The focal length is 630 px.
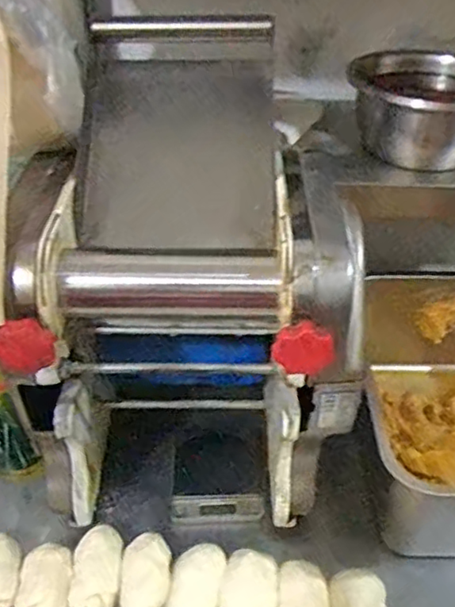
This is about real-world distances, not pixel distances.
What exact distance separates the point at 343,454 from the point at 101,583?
0.289 metres

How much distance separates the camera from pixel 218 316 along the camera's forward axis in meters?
0.534

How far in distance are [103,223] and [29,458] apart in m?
0.285

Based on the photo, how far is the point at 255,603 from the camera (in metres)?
0.595

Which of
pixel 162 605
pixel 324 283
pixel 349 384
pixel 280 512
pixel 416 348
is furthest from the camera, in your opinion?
pixel 416 348

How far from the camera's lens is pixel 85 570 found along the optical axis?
0.614 metres

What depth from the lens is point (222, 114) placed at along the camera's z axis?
70.0 centimetres

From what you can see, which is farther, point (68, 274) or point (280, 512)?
point (280, 512)

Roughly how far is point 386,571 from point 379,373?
0.308 meters

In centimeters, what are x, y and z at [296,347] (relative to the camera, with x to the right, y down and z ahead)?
(5.1, 3.3, 46.5)

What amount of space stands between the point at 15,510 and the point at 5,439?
82mm

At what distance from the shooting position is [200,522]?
27.54 inches

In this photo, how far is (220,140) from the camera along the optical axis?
0.704 meters

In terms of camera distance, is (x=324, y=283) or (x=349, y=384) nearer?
(x=324, y=283)

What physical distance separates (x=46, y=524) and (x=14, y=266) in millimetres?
349

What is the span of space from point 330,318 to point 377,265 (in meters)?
0.331

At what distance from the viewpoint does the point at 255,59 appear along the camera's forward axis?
2.209 ft

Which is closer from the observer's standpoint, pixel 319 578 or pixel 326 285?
pixel 326 285

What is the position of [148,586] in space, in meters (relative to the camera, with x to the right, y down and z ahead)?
(-0.078, 0.279, 0.604)

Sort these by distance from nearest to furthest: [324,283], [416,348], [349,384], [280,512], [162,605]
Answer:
[324,283]
[349,384]
[162,605]
[280,512]
[416,348]

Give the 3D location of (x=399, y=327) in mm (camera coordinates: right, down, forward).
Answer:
(238, 34, 868)

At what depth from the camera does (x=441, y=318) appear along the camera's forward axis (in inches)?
33.76

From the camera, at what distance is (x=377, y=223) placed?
0.742m
